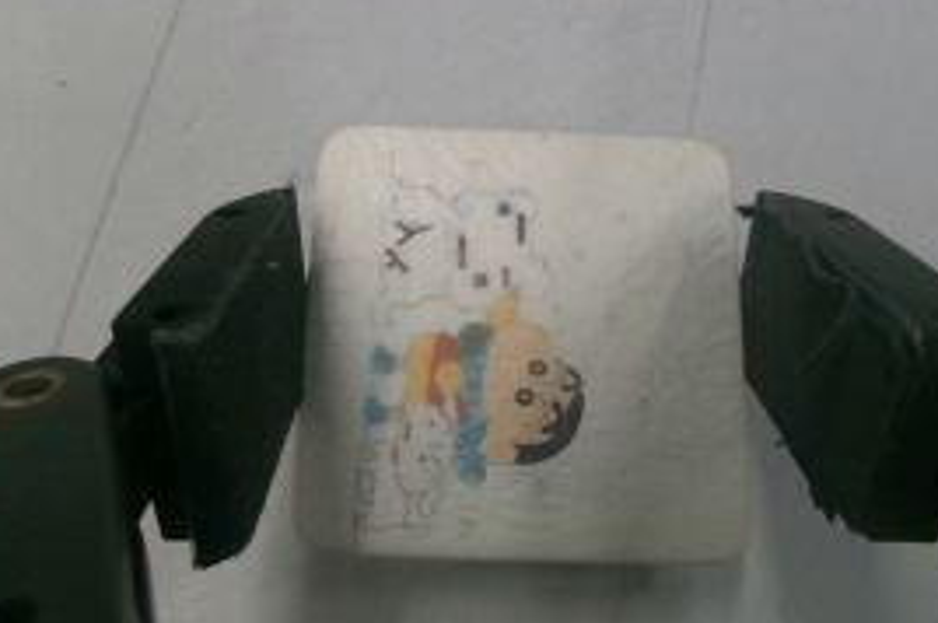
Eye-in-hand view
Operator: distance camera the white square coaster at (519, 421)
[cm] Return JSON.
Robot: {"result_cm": 8.8}
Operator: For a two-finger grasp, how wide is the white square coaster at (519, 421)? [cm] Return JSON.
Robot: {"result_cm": 5.2}
